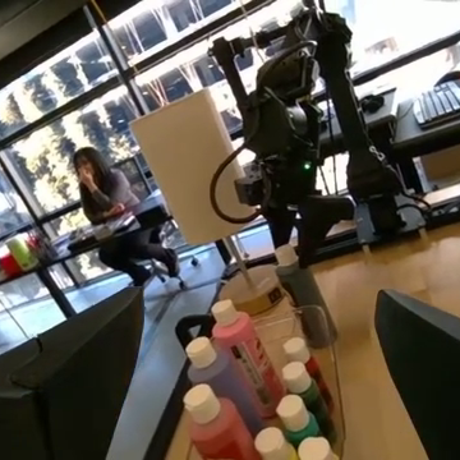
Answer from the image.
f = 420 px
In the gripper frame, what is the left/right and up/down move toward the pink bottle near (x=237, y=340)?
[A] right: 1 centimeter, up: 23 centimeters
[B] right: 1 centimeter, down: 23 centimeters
B
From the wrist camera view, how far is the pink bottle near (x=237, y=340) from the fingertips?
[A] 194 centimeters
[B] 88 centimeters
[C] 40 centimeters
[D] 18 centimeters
C
